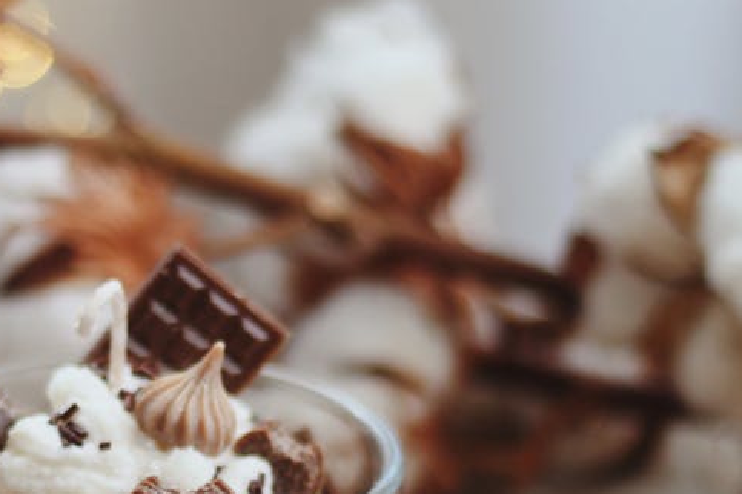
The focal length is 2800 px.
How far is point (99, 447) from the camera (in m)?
0.432
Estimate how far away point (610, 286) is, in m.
0.585
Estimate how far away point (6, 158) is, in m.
0.591
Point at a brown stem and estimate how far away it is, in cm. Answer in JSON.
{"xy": [169, 163], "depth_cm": 59.9}
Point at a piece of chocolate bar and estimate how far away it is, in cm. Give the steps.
Pixel: (195, 322)
Edges: (128, 312), (284, 339)
Apparent span = √((284 − 128)² + (339 − 312)²) = 158 px
Real span ≈ 2.6 cm
Distance from the camera = focal length × real span / apparent span = 2800 × 2.6 / 158 = 46.1 cm
